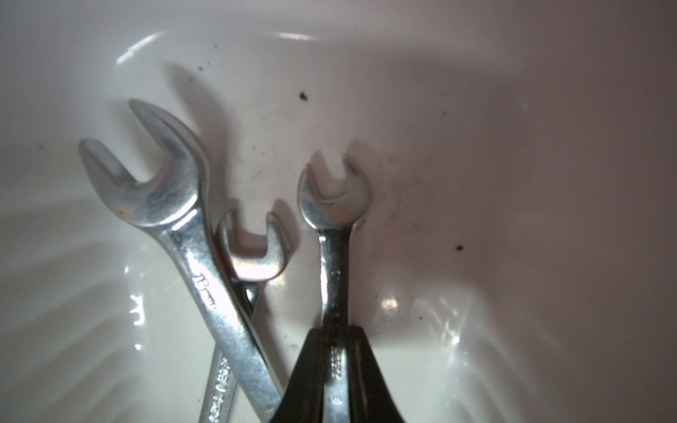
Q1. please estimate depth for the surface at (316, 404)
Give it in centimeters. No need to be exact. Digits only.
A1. 7

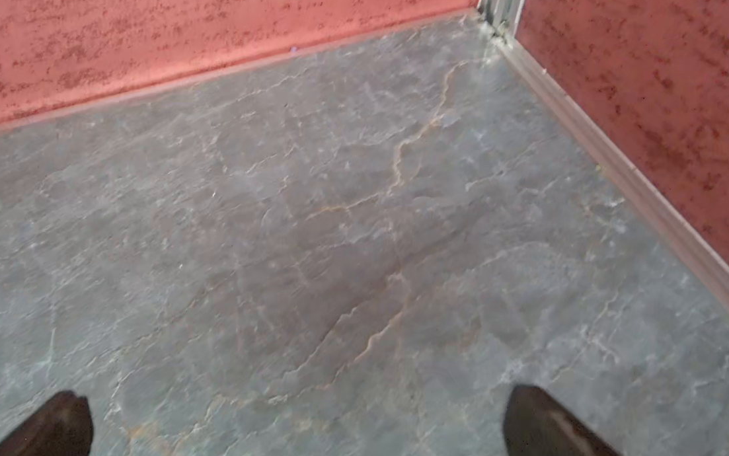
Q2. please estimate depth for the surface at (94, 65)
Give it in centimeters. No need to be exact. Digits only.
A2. 41

